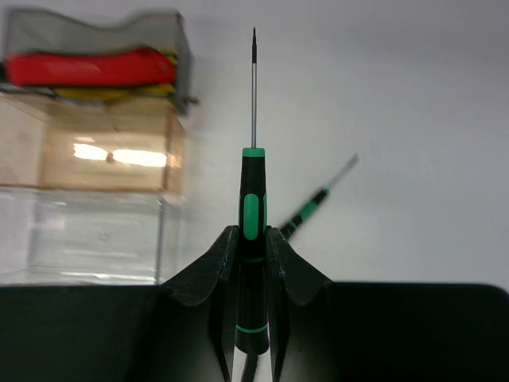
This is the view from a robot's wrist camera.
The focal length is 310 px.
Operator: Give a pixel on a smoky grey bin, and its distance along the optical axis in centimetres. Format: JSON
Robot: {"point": [171, 36], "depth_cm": 29.5}
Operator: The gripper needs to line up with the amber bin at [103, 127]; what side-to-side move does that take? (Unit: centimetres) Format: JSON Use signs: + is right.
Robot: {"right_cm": -16.0}
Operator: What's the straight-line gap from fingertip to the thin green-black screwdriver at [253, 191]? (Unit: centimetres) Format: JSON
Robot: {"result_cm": 2.8}
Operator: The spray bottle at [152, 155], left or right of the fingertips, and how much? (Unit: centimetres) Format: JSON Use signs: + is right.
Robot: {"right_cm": null}
